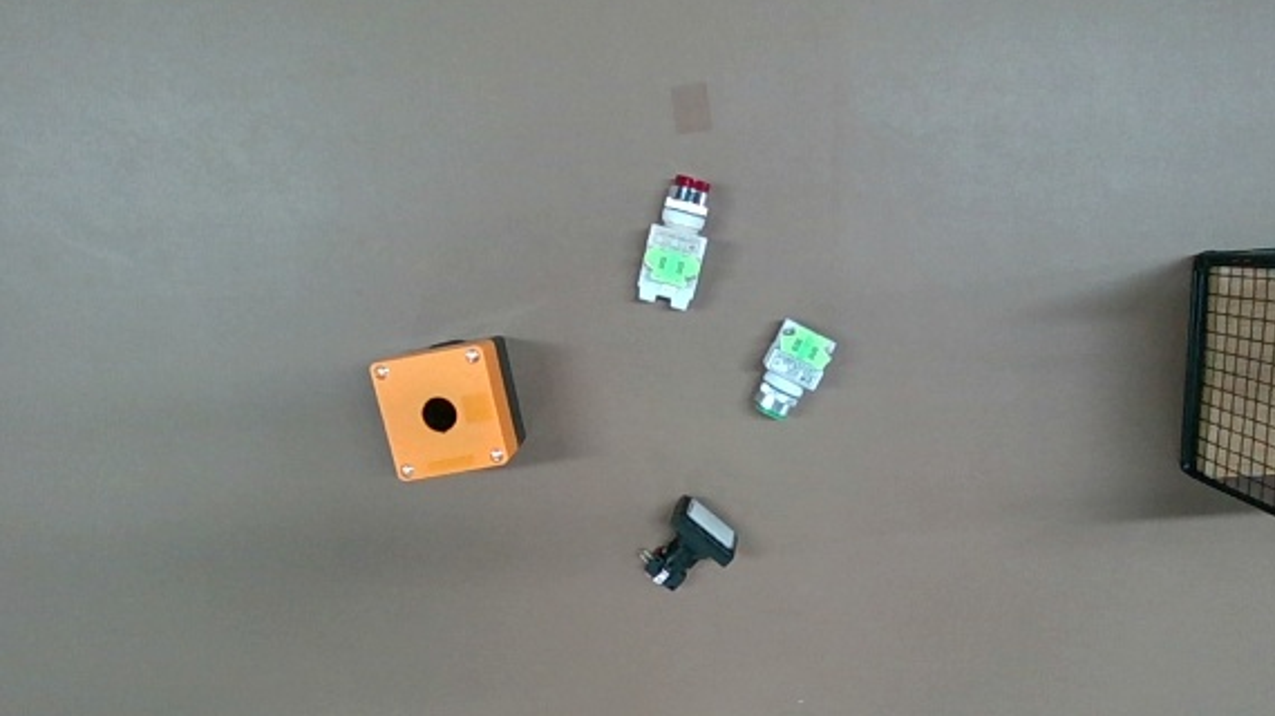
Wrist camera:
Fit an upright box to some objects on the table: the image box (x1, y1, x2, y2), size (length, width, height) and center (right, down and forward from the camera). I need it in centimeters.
- black plastic connector: [642, 494, 738, 591], [6.5, 5.0, 3.4], [3.3, 13.2, 60.1] cm

